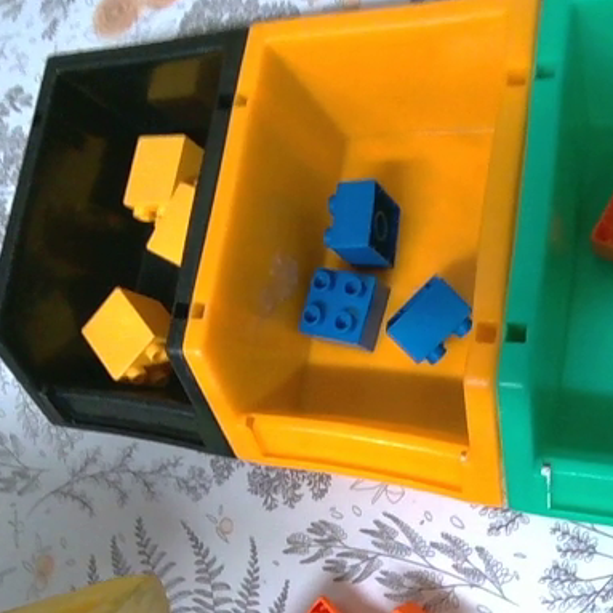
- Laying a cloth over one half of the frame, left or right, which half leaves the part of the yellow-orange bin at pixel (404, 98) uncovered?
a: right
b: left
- b
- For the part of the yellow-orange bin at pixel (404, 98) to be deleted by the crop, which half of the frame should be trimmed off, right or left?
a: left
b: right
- b
